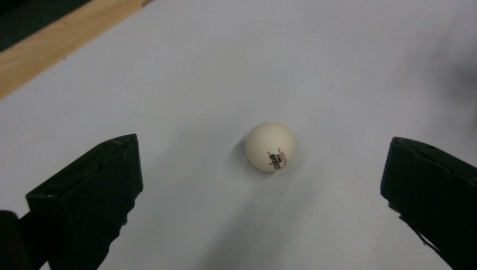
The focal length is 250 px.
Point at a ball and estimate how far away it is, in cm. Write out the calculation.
Pixel: (270, 146)
Opposite edges: (252, 164), (288, 128)
Apparent size = √((288 − 252)² + (164 − 128)²) = 51 px
True size ≈ 3.9 cm
Depth = focal length × true size ÷ apparent size = 250 × 3.9 ÷ 51 = 19.1 cm
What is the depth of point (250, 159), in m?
0.193
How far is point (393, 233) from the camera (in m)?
0.185
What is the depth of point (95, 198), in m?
0.063
